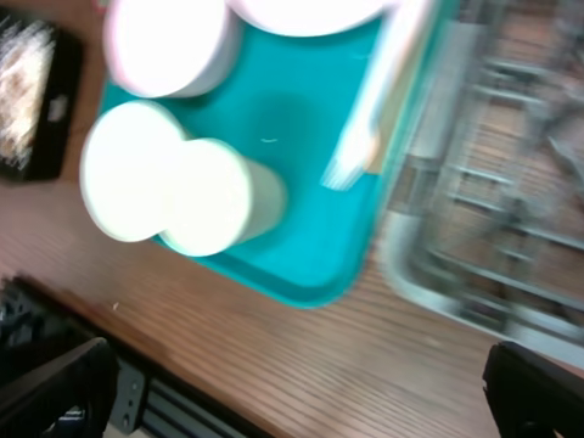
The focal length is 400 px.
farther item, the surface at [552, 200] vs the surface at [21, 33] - The surface at [21, 33]
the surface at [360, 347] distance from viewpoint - 12.3 in
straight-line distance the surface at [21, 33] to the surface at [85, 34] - 4.4 in
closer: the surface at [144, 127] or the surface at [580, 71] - The surface at [580, 71]
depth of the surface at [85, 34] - 17.1 in
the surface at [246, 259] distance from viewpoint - 13.8 in
